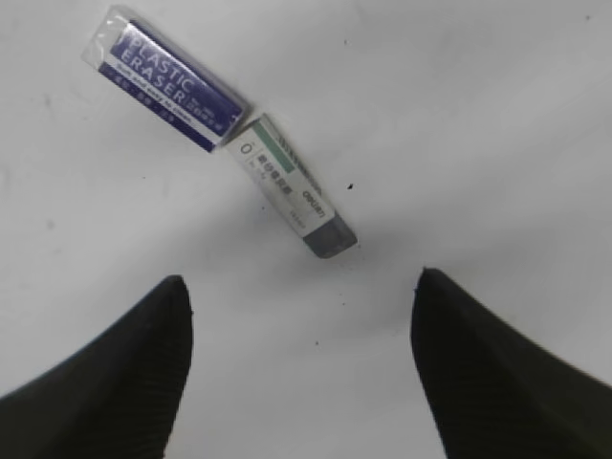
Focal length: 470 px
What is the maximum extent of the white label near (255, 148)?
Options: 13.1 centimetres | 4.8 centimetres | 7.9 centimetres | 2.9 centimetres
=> 4.8 centimetres
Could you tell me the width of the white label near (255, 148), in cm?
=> 1.8 centimetres
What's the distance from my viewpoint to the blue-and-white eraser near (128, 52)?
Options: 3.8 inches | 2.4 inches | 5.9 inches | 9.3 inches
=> 5.9 inches
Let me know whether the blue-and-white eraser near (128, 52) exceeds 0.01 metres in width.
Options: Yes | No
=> Yes
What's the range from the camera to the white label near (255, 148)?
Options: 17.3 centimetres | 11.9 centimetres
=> 17.3 centimetres
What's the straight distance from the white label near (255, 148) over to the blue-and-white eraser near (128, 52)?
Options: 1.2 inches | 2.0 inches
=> 2.0 inches
